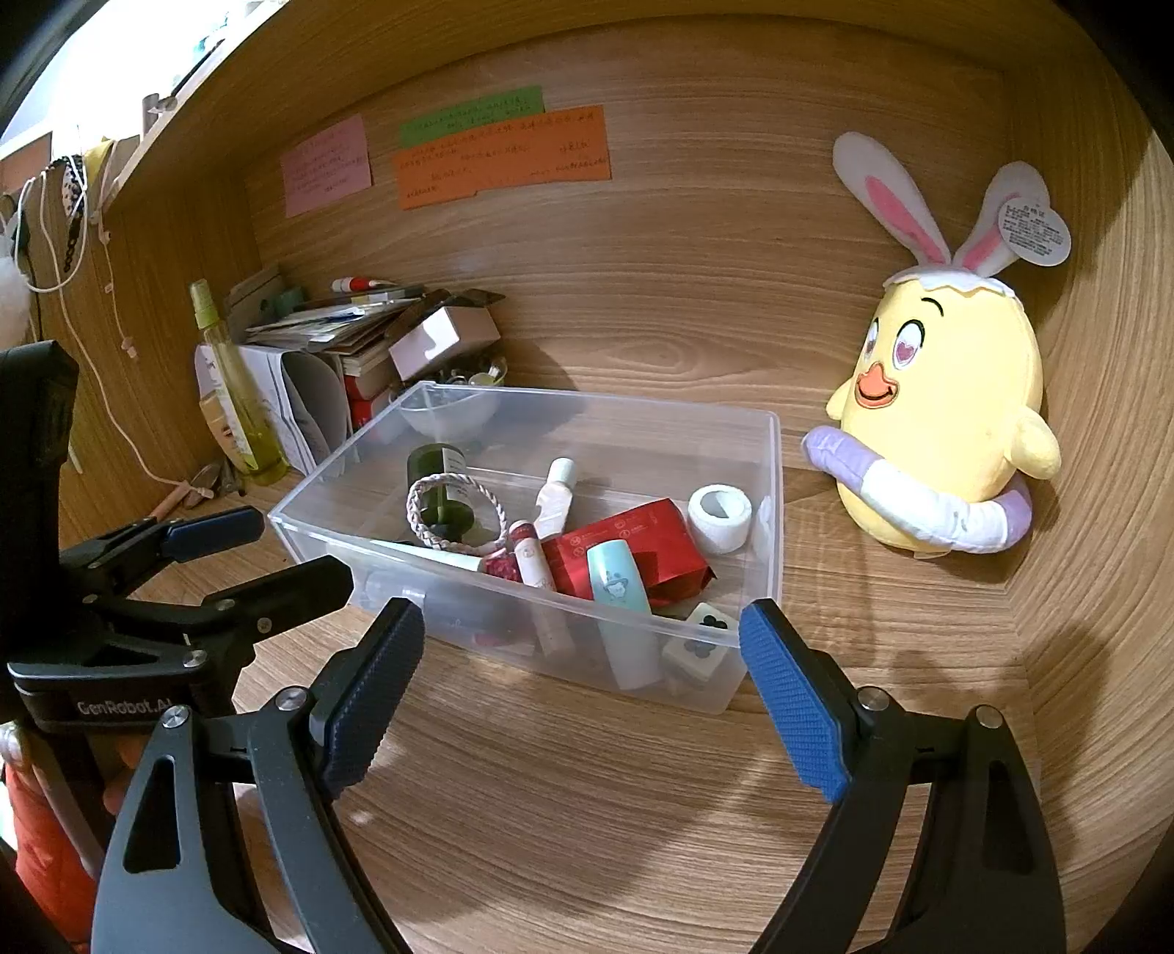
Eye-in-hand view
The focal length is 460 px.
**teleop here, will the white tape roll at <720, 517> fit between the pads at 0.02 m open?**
No

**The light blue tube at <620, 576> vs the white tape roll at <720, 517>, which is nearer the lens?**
The light blue tube

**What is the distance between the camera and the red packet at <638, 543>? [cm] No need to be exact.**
24 cm

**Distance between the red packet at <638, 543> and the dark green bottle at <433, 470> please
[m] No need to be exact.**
0.13 m

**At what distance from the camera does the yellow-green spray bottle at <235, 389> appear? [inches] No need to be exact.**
13 in

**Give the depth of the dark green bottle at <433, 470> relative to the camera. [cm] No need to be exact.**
27 cm

